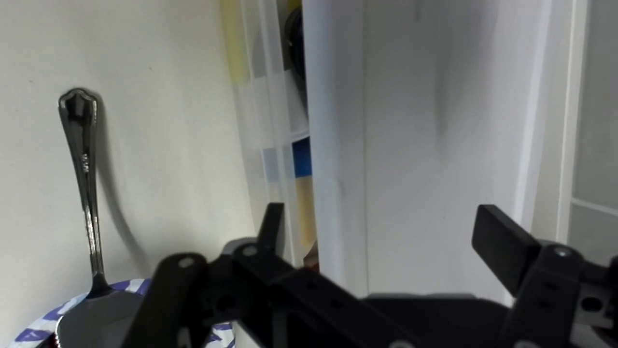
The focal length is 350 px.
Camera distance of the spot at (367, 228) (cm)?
19.4

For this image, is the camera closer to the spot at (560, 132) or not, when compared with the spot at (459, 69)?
Nope

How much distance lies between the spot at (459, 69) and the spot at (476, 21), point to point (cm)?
2.8

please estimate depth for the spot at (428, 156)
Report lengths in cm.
20.7

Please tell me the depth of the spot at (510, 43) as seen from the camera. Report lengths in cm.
21.8

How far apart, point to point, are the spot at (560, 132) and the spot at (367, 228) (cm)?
26.5

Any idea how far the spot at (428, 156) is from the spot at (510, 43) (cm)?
8.9

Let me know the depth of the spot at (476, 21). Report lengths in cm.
19.9

